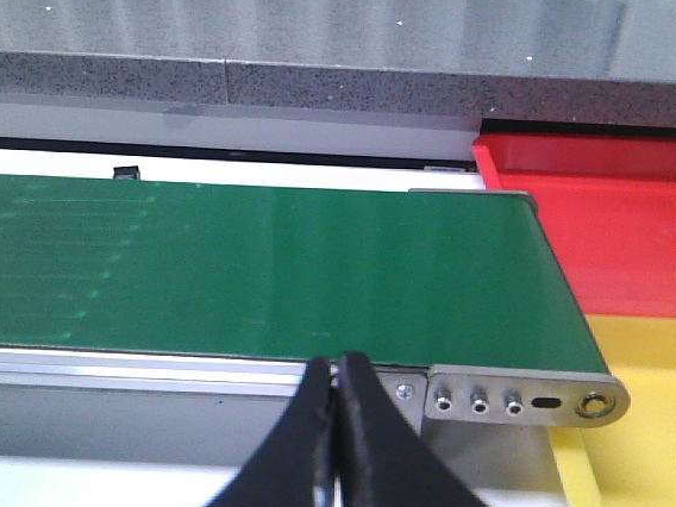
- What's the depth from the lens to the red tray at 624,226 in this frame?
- around 0.467 m
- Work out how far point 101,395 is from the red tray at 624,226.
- around 0.398 m
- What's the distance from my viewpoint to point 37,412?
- around 0.264 m
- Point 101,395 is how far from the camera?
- around 0.256 m
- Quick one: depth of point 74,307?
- around 0.268 m
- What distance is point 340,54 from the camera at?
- around 0.515 m
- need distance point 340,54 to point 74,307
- around 0.341 m
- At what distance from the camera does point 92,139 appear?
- around 0.562 m
